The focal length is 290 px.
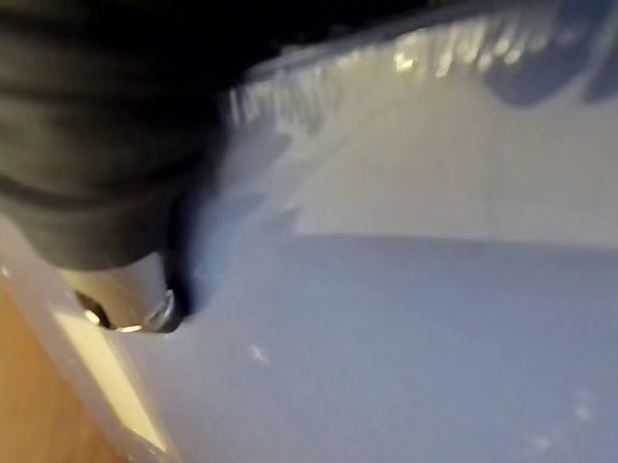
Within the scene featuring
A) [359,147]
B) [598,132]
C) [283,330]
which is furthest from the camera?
[283,330]

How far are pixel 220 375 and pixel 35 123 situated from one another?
10.2 cm

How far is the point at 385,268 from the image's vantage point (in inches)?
3.52

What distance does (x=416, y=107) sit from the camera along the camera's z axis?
0.161 feet

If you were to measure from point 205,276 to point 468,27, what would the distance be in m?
0.088

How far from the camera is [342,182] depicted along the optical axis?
0.202 feet

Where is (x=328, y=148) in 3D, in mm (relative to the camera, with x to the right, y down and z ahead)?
(6, -20, 60)

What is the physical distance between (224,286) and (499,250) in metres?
0.078

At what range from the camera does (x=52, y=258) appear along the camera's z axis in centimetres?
8.5

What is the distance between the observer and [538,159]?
44mm

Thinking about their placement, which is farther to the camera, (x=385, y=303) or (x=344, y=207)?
(x=385, y=303)

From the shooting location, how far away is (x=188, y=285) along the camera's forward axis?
0.335ft

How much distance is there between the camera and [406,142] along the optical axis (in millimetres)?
53

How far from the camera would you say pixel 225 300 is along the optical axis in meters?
0.098

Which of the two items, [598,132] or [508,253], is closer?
[598,132]

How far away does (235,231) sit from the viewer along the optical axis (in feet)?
0.267

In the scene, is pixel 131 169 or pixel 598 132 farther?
pixel 131 169

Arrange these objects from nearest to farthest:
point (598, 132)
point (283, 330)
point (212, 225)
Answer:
point (598, 132) → point (212, 225) → point (283, 330)

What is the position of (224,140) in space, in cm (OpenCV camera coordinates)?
(-1.8, -2.5, 7.1)

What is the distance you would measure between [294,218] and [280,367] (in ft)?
0.239

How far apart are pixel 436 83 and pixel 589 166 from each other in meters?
0.025

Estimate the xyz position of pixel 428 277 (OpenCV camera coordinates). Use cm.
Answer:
(3.8, 1.0, 8.5)

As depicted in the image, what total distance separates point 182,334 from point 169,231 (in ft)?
0.169
